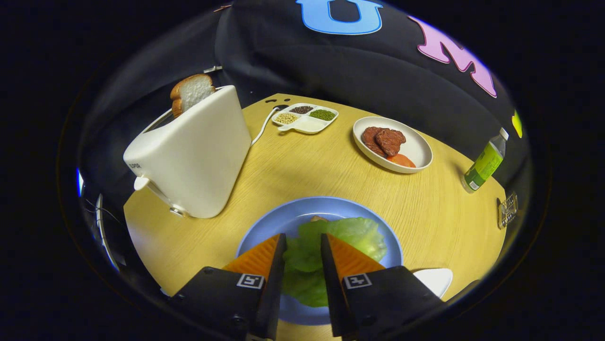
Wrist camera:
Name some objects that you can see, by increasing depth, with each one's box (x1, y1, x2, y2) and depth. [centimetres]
white toaster: [123, 85, 251, 218]; 14.6 cm
blue plate: [237, 197, 403, 325]; 19.4 cm
orange tomato slice: [387, 154, 416, 168]; 28.2 cm
brown meat patty: [375, 129, 406, 156]; 29.8 cm
white bowl: [353, 117, 432, 173]; 31.6 cm
brown meat patty: [362, 127, 387, 157]; 32.2 cm
white divided dish: [271, 103, 338, 134]; 37.2 cm

